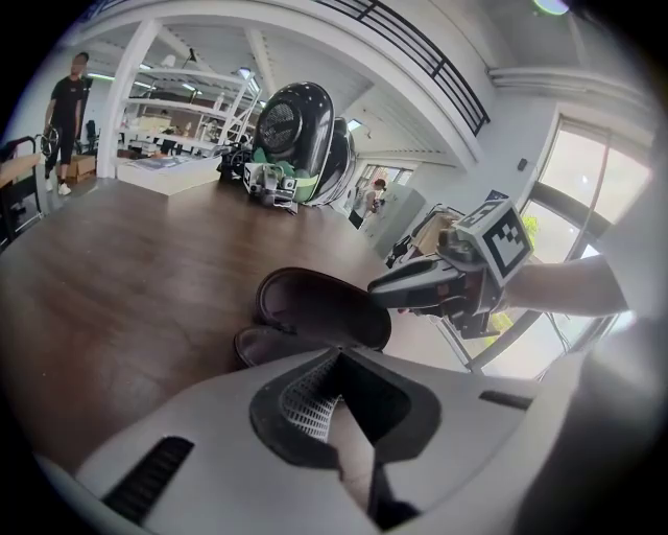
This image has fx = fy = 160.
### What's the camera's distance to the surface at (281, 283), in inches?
Approximately 6 in.

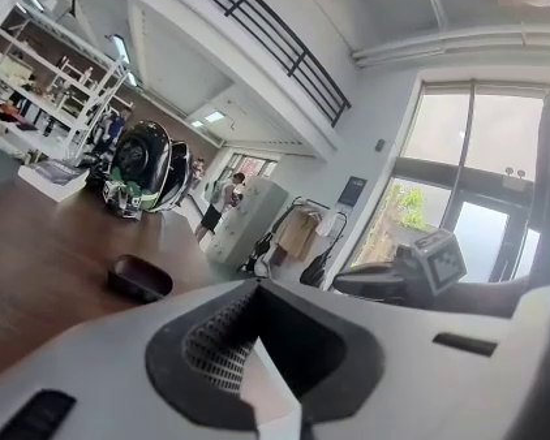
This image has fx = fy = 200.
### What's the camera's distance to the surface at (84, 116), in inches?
Approximately 61 in.

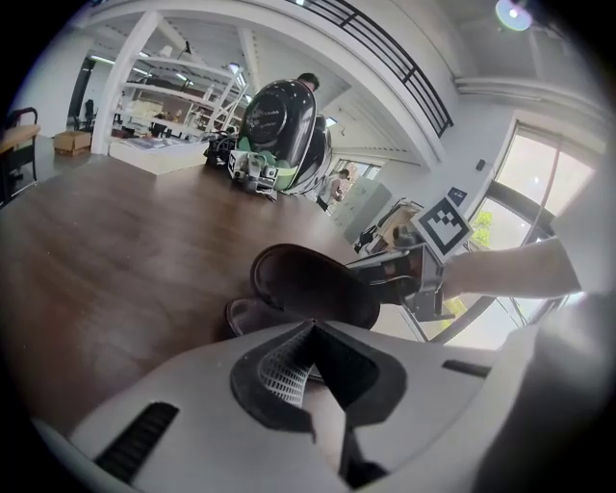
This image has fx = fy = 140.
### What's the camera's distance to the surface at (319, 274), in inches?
Approximately 7 in.

